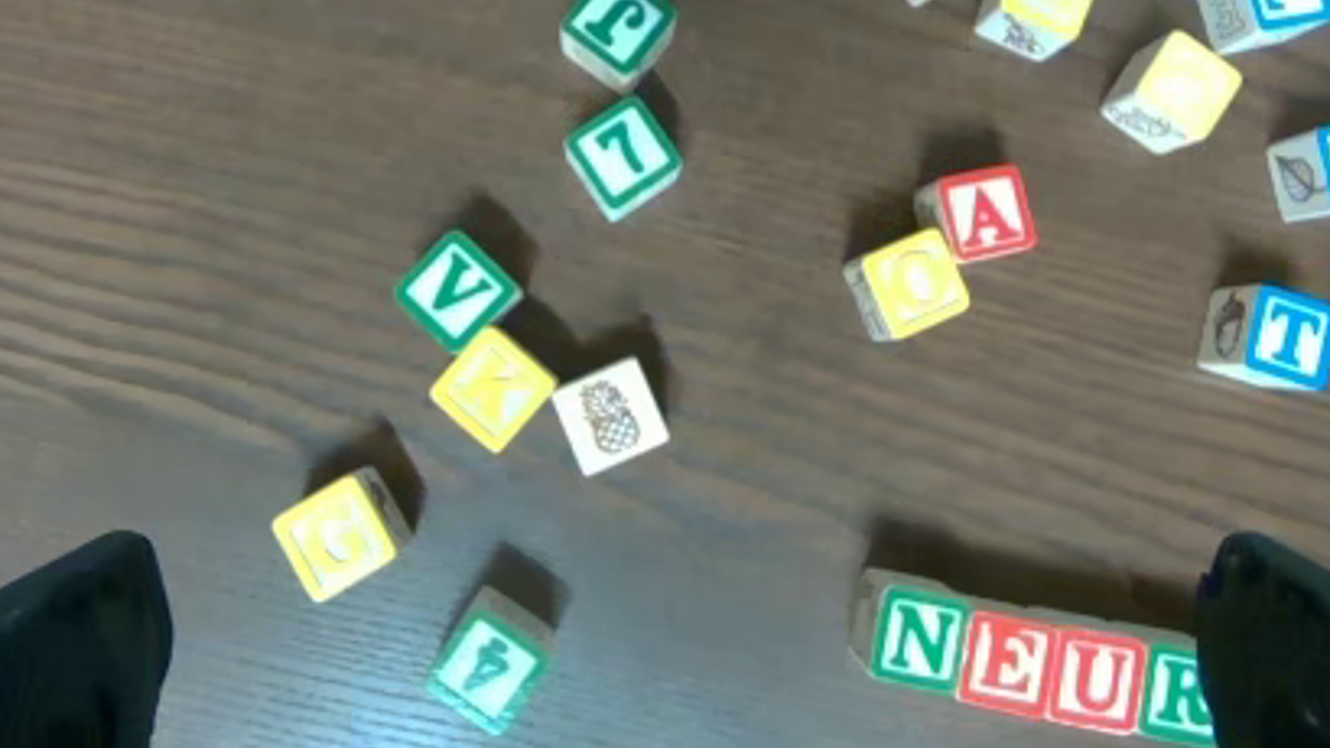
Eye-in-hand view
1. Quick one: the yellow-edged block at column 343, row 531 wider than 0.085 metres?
no
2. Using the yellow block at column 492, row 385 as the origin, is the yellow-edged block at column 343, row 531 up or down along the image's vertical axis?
down
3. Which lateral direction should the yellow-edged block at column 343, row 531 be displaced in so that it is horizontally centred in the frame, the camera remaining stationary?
right
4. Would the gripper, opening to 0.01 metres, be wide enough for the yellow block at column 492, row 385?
no
